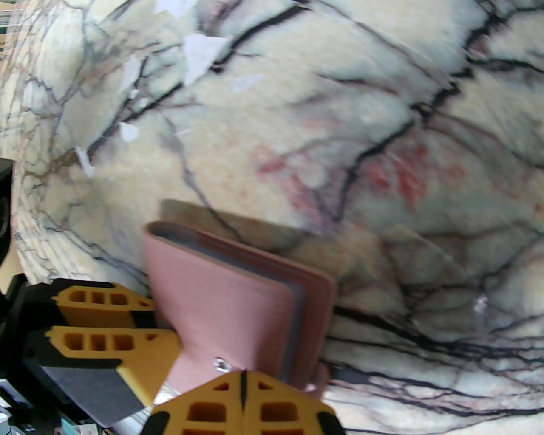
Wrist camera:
Operator: How much distance separates the camera from the pink card holder at pixel <220, 292>? Roughly is fine.
Robot: 97 millimeters
Operator: Find the left/right offset of the pink card holder at pixel <220, 292> relative to the tips of the gripper. Roughly is fine.
Robot: left: 11 millimeters
Operator: Vertically, in the tool's frame, how far is it from the tool tip's line to the pink card holder at pixel <220, 292>? Roughly is fine.
Robot: up: 18 millimeters
